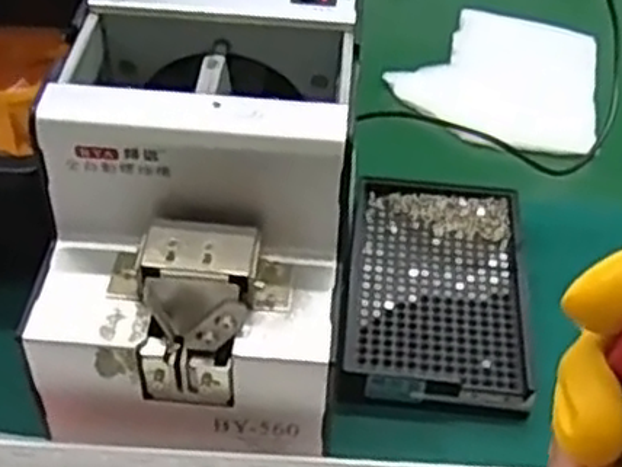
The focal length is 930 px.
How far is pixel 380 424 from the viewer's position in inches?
17.56

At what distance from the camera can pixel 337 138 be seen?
35.7cm

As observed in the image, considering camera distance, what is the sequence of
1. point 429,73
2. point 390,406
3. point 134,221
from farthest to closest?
point 429,73 → point 390,406 → point 134,221

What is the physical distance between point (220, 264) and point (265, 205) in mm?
34

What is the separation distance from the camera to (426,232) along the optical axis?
0.503 metres

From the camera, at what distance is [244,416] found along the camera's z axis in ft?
1.278

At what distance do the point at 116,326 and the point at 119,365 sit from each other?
0.052ft

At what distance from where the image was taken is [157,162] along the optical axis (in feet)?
1.203

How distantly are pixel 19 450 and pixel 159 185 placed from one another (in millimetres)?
127

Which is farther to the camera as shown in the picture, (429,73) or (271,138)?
(429,73)

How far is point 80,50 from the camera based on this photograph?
0.399 m

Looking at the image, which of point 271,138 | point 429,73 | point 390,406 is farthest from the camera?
point 429,73

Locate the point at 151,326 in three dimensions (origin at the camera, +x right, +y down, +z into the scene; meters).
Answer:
(-0.064, 0.037, 0.372)

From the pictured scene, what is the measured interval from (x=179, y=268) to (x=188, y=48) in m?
0.121

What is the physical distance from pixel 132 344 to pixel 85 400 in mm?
59

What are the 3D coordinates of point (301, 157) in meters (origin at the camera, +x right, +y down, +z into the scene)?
(-0.004, -0.030, 0.364)

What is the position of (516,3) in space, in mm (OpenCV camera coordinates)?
(188, -210, 843)

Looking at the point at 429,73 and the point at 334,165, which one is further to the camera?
the point at 429,73

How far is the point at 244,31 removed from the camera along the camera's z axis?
0.424 metres

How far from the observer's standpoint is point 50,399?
1.314ft

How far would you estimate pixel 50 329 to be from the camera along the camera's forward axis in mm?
371

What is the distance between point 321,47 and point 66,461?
8.48 inches

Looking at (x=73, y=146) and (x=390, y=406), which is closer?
(x=73, y=146)
